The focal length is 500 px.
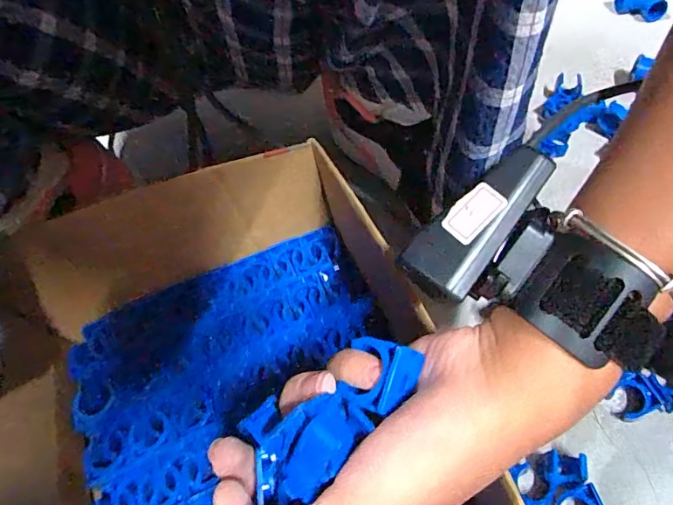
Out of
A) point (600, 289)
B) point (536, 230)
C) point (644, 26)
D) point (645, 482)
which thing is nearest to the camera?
point (600, 289)

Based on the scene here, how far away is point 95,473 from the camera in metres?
0.320

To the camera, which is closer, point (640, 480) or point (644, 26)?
point (640, 480)

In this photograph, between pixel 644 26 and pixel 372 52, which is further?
pixel 644 26

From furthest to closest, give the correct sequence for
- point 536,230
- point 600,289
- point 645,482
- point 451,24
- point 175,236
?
point 175,236 > point 645,482 > point 451,24 > point 536,230 > point 600,289

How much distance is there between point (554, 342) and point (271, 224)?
24.6 cm

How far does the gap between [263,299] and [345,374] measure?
0.586 feet

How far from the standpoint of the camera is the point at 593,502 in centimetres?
26.9

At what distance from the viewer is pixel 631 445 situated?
0.293 m

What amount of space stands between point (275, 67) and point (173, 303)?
18.0 centimetres

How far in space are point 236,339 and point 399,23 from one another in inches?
8.86

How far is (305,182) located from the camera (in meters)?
0.338

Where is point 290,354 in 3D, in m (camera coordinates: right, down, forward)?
(-0.028, 0.066, 0.336)

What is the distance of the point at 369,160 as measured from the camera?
38.9cm

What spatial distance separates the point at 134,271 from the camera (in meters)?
0.364

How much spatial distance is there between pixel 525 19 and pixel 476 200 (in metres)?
0.067

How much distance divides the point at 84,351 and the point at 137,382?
5.0 centimetres

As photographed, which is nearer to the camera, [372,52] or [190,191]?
[372,52]

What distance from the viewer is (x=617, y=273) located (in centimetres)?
14.9

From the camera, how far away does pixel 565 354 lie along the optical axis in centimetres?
15.5

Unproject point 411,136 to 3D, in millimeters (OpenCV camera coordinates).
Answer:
(54, -82, 349)

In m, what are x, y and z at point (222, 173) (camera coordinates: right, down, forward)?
(-0.068, -0.049, 0.326)

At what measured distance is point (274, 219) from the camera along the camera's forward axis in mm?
364
